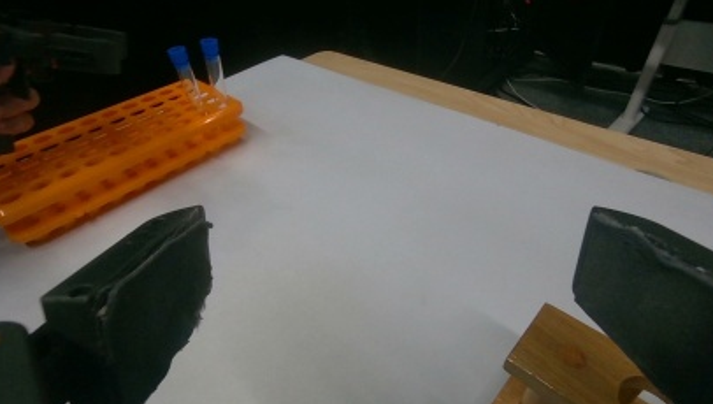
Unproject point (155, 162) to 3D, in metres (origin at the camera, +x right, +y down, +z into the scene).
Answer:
(-0.203, -0.040, 0.381)

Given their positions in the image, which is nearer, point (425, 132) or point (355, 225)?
point (355, 225)

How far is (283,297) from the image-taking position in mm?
278

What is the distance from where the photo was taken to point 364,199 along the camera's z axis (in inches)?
13.97

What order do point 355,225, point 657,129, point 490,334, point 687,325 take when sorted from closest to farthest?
1. point 687,325
2. point 490,334
3. point 355,225
4. point 657,129

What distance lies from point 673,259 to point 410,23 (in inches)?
63.00

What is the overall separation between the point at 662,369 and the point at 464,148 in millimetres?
353

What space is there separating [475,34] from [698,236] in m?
1.364

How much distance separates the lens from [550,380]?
13.9 cm

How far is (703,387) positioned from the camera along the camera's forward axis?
0.061 meters

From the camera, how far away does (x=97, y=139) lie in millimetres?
382

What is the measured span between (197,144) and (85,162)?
103mm

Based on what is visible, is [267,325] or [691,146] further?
[691,146]

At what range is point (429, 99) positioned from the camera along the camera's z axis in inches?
20.99

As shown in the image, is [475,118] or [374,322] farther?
[475,118]

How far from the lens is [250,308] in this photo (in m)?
0.274

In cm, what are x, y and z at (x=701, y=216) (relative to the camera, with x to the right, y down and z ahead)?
(27.7, 1.2, 30.7)

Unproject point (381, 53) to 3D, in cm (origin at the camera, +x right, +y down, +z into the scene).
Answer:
(10.9, -63.3, 162.0)

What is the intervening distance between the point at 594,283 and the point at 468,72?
1646mm

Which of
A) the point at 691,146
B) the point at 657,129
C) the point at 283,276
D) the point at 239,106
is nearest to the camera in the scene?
the point at 283,276

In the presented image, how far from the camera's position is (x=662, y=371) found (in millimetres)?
68

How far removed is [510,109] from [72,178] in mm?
489

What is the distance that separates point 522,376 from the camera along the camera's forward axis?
0.145 metres
